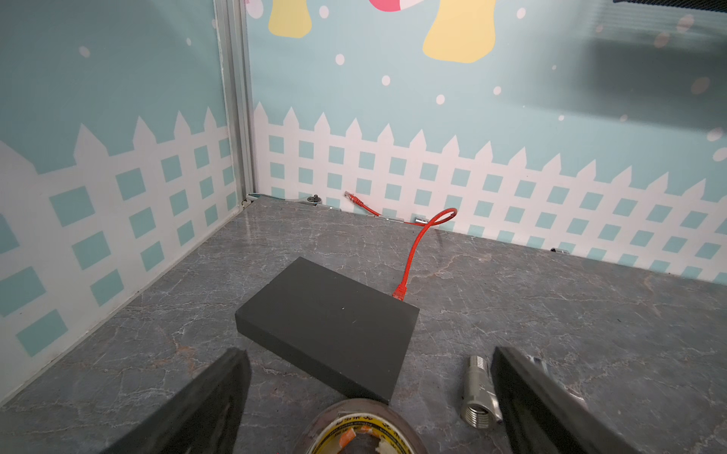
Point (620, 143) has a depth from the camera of 0.421 m.
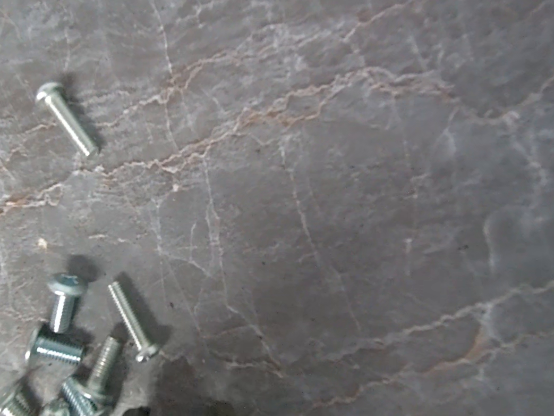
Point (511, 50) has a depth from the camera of 0.109 m.
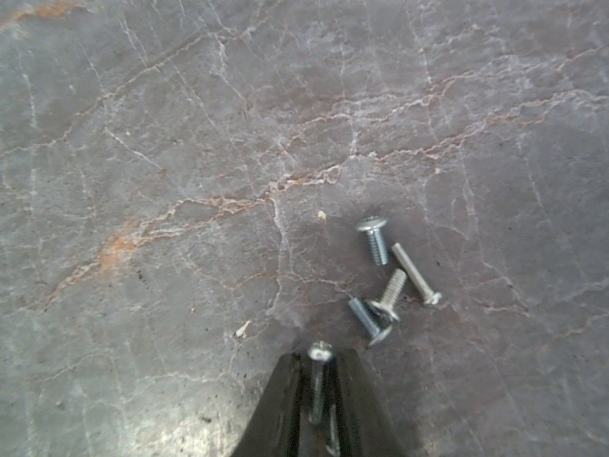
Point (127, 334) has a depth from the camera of 0.109 m.
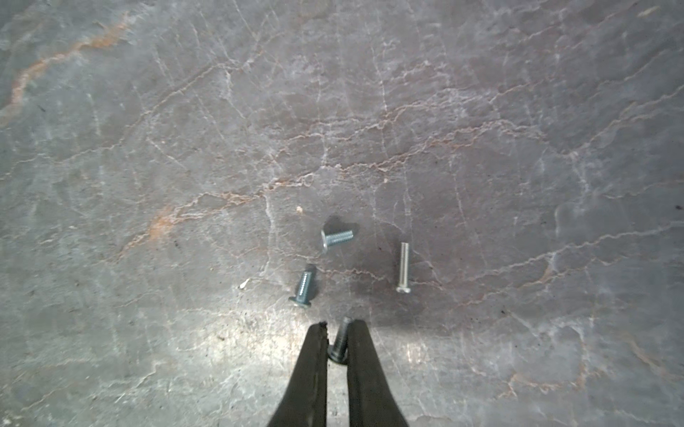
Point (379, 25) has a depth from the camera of 0.116 m.
